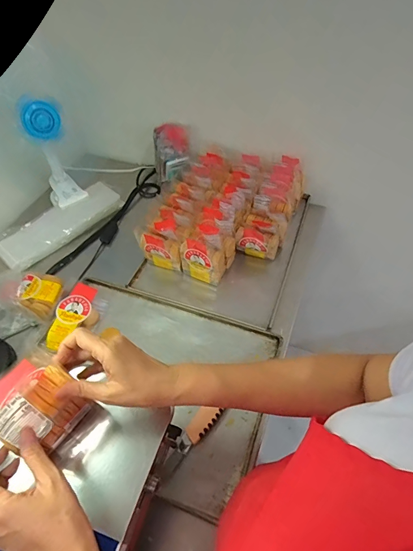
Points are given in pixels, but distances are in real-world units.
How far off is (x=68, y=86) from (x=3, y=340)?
71.1cm

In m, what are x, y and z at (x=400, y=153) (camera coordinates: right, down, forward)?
(0.337, -0.212, 0.608)

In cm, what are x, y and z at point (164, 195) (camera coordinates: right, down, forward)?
(-9.3, -18.0, 78.7)

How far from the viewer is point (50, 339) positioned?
0.647 m

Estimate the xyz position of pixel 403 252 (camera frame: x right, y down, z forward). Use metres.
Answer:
(0.500, -0.058, 0.888)

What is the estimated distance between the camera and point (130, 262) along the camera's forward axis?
2.759ft

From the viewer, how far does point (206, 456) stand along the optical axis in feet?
1.788

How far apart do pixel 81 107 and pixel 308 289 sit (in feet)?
3.013

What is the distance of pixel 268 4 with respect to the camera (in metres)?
0.561

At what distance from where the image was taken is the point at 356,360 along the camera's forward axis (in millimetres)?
397

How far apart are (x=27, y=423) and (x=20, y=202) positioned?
2.400 ft

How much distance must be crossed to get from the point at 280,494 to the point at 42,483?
211mm

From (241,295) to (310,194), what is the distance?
36.6 centimetres

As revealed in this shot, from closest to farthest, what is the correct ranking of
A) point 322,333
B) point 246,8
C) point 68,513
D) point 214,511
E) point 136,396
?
point 68,513 < point 136,396 < point 214,511 < point 246,8 < point 322,333

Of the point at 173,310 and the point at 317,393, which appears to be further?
the point at 173,310

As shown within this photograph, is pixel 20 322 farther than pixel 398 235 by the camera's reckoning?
No

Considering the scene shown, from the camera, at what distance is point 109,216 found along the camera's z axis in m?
0.871

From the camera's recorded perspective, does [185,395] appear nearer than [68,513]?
No

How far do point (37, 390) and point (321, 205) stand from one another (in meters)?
0.781

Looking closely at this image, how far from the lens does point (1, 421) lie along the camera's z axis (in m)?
0.317

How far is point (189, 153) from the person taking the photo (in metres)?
0.887

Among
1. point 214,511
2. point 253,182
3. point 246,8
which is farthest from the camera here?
point 253,182

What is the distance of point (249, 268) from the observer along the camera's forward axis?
0.784 m
